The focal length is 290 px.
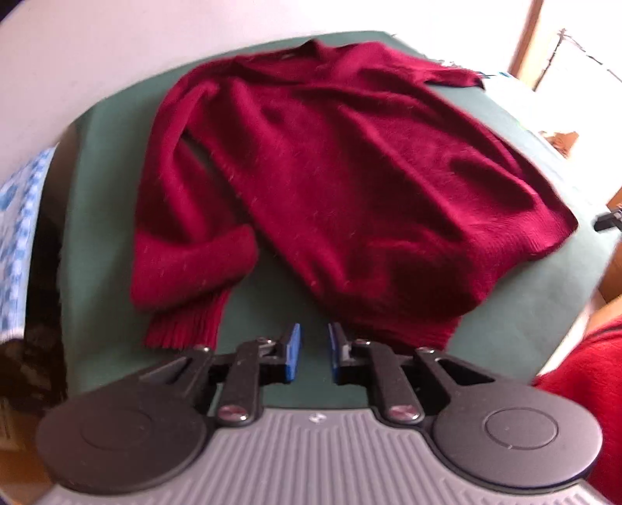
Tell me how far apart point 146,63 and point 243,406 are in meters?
0.722

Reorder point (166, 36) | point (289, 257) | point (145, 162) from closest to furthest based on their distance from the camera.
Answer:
1. point (289, 257)
2. point (145, 162)
3. point (166, 36)

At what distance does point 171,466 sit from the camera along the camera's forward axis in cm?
3.9

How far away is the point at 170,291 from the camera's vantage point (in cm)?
20.0

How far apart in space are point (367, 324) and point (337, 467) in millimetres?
161

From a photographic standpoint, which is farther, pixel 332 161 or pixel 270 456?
pixel 332 161

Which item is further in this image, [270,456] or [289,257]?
[289,257]

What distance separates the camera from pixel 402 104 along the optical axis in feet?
1.190

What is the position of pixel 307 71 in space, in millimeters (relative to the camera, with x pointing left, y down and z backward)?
(9, -328, -445)

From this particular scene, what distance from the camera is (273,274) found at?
238 mm

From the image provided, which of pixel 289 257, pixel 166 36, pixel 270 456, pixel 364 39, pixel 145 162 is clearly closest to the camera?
pixel 270 456

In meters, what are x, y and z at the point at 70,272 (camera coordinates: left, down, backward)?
(0.269, 0.021, -0.236)

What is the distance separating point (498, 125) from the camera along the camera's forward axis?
40.6 centimetres

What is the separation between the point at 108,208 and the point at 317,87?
340mm

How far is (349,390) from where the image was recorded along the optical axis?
18.9cm

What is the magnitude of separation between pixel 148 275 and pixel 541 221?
38.9cm

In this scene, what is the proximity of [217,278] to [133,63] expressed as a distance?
0.612 metres

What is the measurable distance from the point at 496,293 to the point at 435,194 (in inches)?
4.42

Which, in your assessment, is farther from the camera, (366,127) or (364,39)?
(364,39)

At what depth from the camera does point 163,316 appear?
0.682 ft

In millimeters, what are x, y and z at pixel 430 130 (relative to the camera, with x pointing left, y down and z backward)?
(-161, -168, -345)

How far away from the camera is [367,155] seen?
0.307 metres

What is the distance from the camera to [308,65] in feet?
1.499
